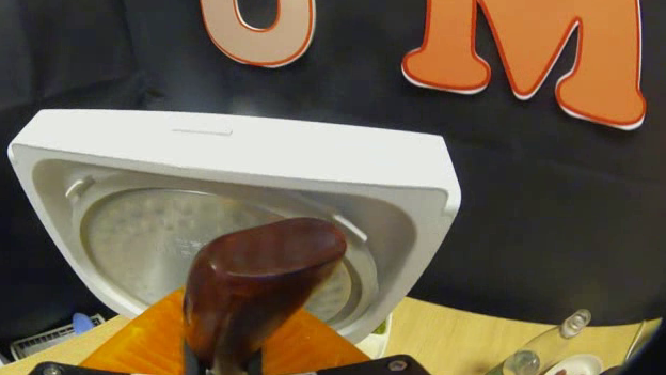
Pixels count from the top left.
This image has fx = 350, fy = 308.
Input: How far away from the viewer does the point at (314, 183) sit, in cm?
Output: Approx. 11.9 cm
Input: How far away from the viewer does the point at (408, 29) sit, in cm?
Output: Approx. 40.8 cm
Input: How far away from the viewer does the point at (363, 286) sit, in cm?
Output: Approx. 16.9 cm
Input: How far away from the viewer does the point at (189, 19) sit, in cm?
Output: Approx. 54.8 cm
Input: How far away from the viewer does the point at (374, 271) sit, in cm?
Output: Approx. 16.1 cm
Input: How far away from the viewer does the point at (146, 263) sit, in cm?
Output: Approx. 18.1 cm
